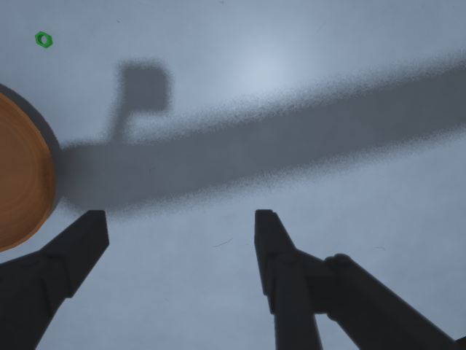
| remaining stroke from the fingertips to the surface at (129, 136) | 14.3 cm. |
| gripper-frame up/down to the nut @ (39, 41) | Up 8.4 cm. |
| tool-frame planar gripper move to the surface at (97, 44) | Left 8.1 cm and up 8.3 cm. |
